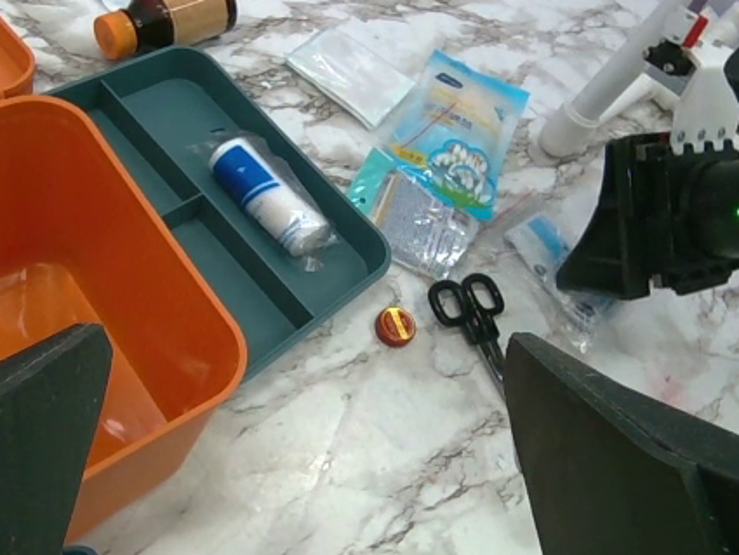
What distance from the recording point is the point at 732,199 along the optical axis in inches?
15.20

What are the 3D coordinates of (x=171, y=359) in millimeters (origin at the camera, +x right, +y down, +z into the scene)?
(-94, 39, 320)

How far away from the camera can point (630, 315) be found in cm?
53.3

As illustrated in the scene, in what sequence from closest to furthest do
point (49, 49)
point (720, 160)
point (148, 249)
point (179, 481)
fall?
point (148, 249) → point (179, 481) → point (720, 160) → point (49, 49)

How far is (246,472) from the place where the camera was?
361 millimetres

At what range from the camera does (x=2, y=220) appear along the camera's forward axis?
32.3cm

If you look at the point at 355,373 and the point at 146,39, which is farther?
the point at 146,39

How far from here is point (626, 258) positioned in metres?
0.433

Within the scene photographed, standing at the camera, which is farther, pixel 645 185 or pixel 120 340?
pixel 645 185

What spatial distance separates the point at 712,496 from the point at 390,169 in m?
0.434

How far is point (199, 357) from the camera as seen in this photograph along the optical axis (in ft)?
0.958

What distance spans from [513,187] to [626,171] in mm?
145

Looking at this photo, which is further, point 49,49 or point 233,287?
point 49,49

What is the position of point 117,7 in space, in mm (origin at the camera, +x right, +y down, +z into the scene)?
(-188, -201, 491)

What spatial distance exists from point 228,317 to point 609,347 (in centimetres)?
33.9

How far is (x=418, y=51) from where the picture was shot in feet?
1.981

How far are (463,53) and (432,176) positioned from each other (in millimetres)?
179

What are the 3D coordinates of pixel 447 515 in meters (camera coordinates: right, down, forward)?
(0.044, 0.136, 0.394)

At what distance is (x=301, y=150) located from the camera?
451 mm

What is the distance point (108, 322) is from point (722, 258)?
0.363 meters

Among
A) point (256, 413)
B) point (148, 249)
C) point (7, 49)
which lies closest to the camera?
point (148, 249)

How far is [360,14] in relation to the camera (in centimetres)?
60.0

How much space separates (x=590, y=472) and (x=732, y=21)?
33.63 inches
